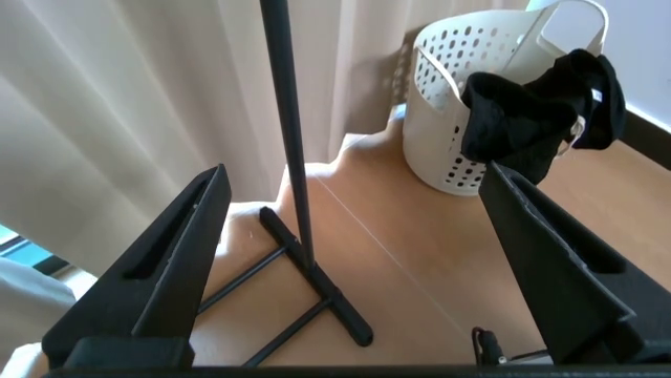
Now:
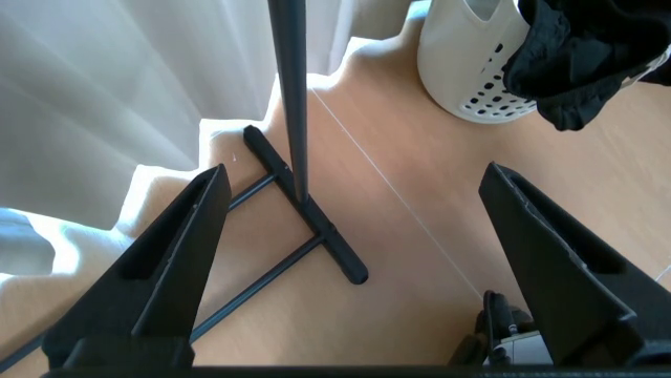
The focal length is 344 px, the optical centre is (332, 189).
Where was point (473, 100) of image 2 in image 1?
[450, 174]
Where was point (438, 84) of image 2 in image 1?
[421, 165]
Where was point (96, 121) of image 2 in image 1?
[148, 197]
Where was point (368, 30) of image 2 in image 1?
[359, 127]
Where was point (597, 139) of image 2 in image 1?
[571, 204]
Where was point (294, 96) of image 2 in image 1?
[294, 156]
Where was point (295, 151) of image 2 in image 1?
[298, 208]
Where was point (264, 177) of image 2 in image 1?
[276, 250]
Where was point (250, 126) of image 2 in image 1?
[264, 207]
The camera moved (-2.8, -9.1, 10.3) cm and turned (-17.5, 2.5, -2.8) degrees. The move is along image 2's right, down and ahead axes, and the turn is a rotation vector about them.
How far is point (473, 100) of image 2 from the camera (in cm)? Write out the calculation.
Same point in image 1: (450, 174)
Lens distortion: small
With the camera's turn undone = (450, 174) rotated by (17.5, -2.5, 2.8) degrees = (443, 71)
Parallax in x = 443 - 473 = -30 px
Pixels from centre = 443 - 332 = 111 px
Depth = (focal length * move right - pixels from centre * move ahead) / parallax = (344 * (-2.8) - 111 * 10.3) / (-30) = (-963.2 - 1143.3) / (-30) = -2106.5 / (-30) = 70.2 cm
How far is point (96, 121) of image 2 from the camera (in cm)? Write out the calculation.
Same point in image 1: (148, 197)
Lens distortion: small
With the camera's turn undone = (148, 197) rotated by (17.5, -2.5, 2.8) degrees = (122, 78)
Parallax in y = 78 - 121 = -43 px
Pixels from centre = 78 - 189 = -111 px
Depth = (focal length * move down - pixels from centre * move ahead) / parallax = (344 * (-9.1) - (-111) * 10.3) / (-43) = (-3130.4 - (-1143.3)) / (-43) = -1987.1 / (-43) = 46.2 cm
